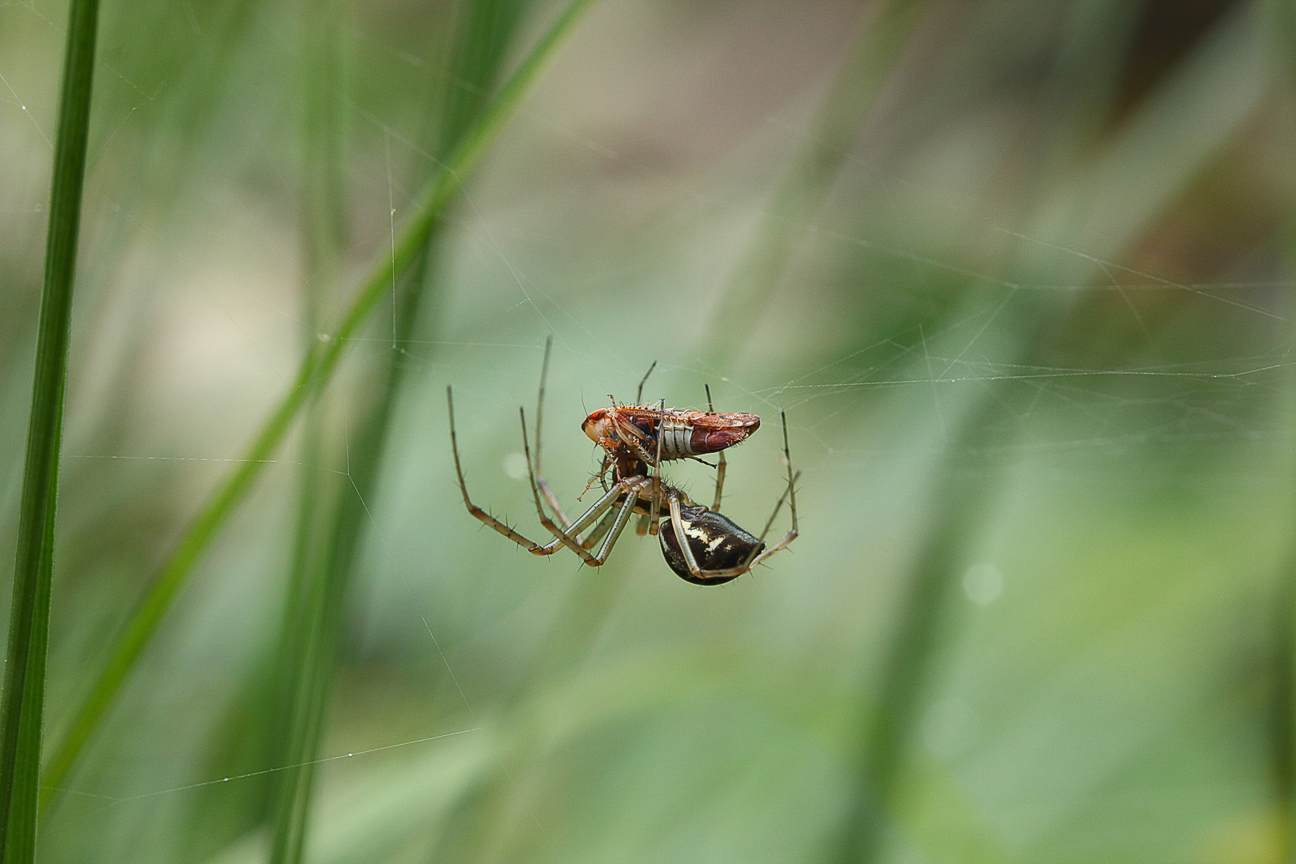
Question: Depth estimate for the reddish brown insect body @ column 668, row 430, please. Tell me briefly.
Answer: I'd estimate 0.038m.

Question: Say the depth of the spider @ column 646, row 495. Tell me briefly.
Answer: Approximately 0.042m.

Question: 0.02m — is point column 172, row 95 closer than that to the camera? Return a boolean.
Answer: false

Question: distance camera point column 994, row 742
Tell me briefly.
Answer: 0.050m from the camera.

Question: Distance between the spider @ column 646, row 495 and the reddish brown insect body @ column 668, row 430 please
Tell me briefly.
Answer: They're about 0.005m apart.

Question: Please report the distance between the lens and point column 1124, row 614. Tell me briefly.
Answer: Estimated at 0.053m.

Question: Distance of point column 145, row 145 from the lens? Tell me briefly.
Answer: I'd say 0.037m.

